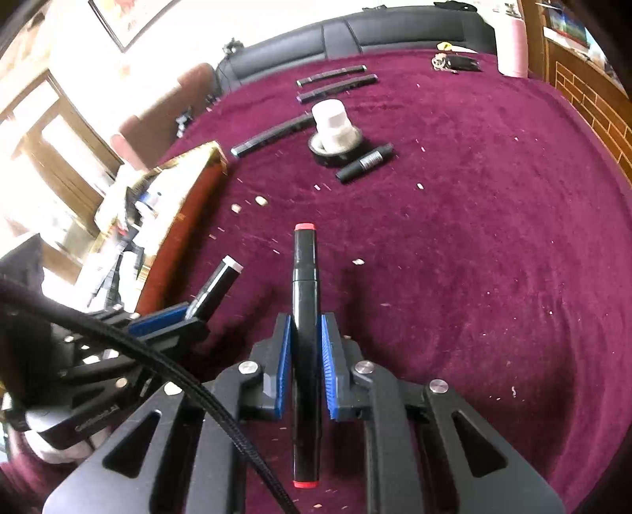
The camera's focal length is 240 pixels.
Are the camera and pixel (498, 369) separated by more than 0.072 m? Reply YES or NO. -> YES.
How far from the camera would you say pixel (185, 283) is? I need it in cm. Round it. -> About 22 cm.
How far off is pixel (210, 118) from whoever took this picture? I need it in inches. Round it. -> About 20 in.
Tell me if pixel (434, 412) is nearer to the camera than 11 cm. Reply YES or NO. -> YES.
